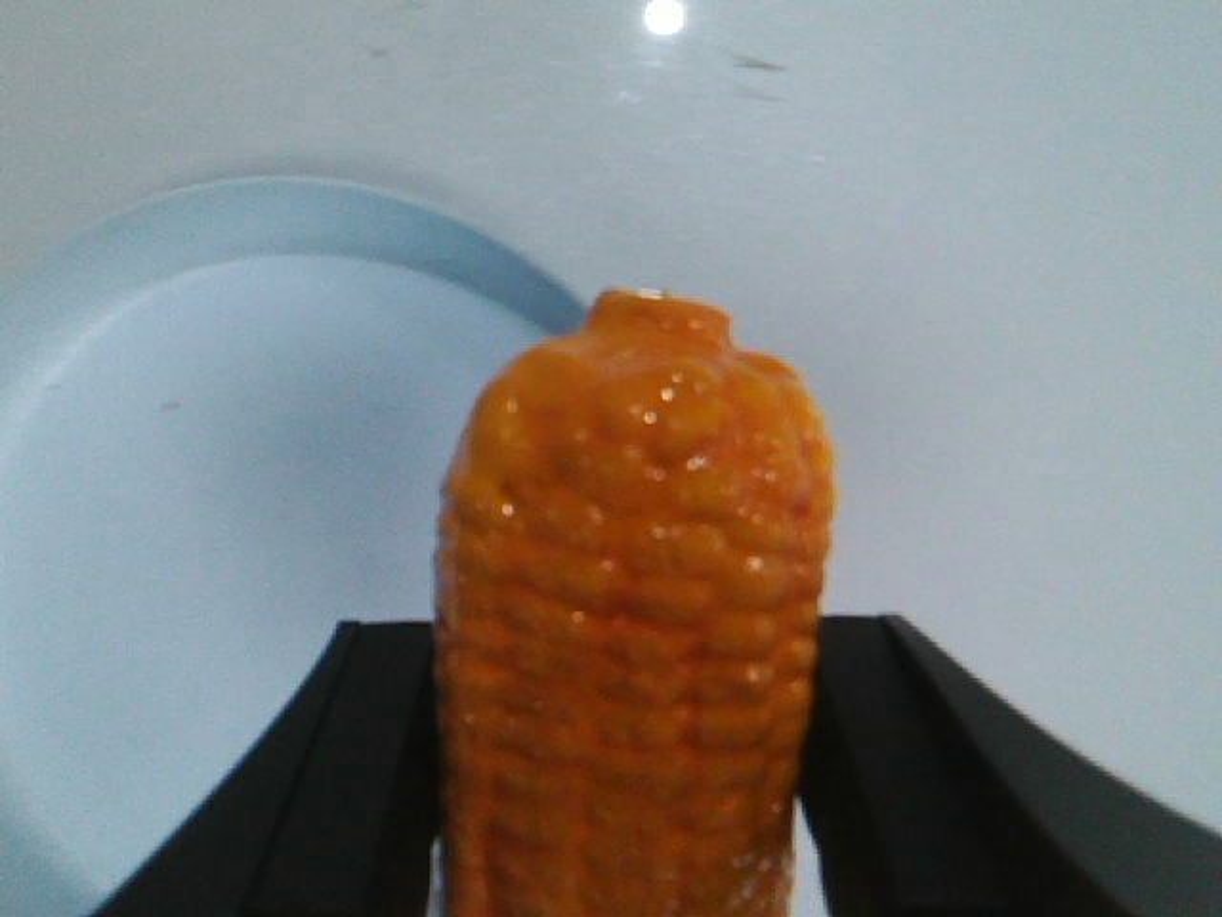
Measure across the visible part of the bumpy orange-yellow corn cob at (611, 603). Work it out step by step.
Real size ≈ 4.0 cm
Endpoints: (438, 603), (816, 603)
Size in the image = 816 - 438 = 378 px
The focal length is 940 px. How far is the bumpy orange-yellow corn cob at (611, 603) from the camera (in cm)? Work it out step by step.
Distance from the camera = focal length · real size / size in the image = 940 · 4.0 / 378 = 9.9 cm
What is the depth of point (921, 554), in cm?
21.7
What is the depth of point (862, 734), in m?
0.09
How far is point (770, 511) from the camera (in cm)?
9.4
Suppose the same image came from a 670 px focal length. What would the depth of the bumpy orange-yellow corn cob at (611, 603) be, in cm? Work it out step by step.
Distance from the camera = focal length · real size / size in the image = 670 · 4.0 / 378 = 7.1 cm
